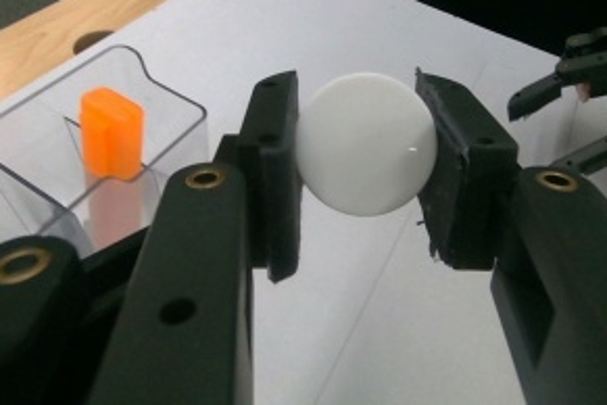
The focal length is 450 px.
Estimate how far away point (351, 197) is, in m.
0.093
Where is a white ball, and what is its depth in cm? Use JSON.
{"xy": [363, 143], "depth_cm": 9.2}
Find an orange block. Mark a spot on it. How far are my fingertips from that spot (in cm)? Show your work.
Where the fingertips would meet: at (345, 134), depth ~ 10.8 cm
Orange block: at (109, 132), depth ~ 18.7 cm
Forward = object depth - fingertip depth = 18.7 - 10.8 = 7.9 cm
Right of the fingertips ~ -9.4 cm
Down from the fingertips ~ -0.4 cm
Straight-line distance = sqrt(forward**2 + right**2 + down**2) = sqrt(7.9**2 + (-9.4)**2 + (-0.4)**2) = 12.3 cm
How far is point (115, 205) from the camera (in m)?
0.197
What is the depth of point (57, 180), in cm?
24.0
